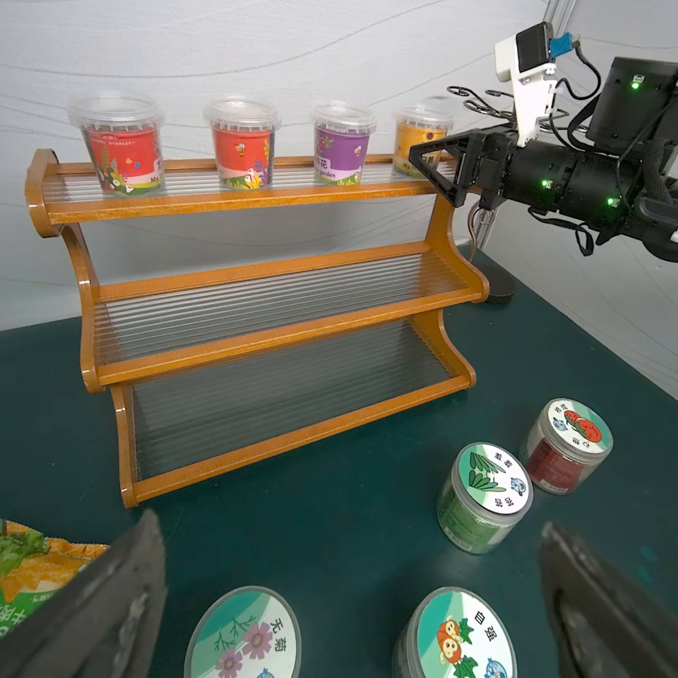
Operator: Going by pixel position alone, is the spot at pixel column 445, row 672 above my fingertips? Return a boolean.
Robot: False
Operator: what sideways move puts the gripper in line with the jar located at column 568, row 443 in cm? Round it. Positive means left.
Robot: -26
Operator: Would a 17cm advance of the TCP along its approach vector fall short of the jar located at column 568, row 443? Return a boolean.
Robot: True
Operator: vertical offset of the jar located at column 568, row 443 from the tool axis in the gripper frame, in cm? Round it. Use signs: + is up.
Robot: -23
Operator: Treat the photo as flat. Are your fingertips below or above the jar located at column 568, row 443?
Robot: Below
